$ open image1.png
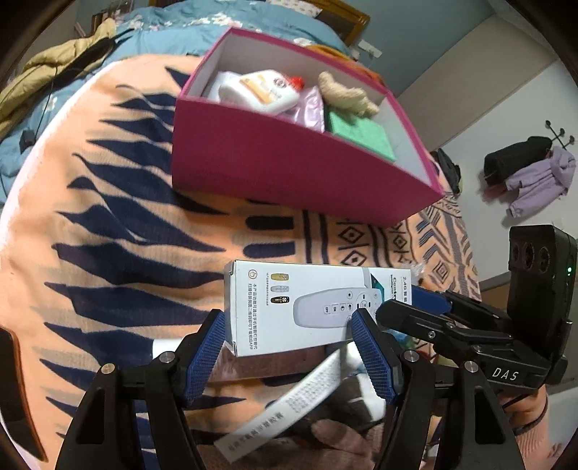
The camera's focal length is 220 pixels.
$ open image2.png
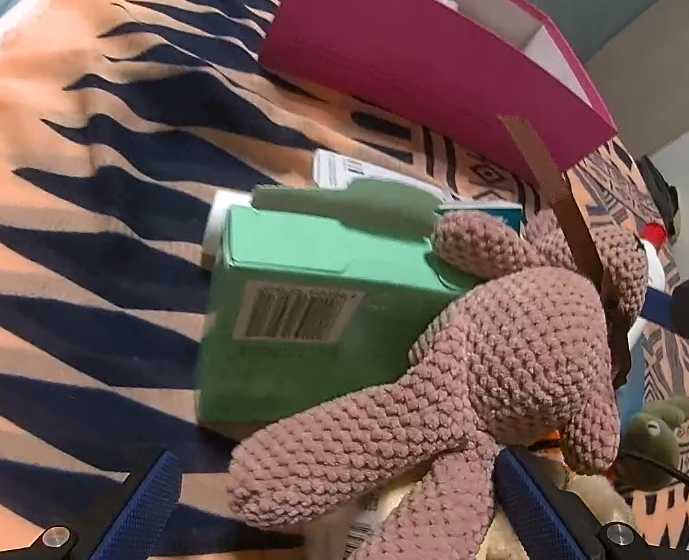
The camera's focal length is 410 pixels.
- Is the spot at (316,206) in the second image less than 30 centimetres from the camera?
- yes
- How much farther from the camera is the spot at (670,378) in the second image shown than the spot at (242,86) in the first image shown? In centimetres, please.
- 19.9 centimetres
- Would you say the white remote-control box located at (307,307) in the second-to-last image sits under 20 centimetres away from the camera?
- yes
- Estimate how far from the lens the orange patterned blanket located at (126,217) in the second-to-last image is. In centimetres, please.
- 15.9 centimetres
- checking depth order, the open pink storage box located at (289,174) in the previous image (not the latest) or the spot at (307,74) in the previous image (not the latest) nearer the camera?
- the open pink storage box located at (289,174) in the previous image (not the latest)
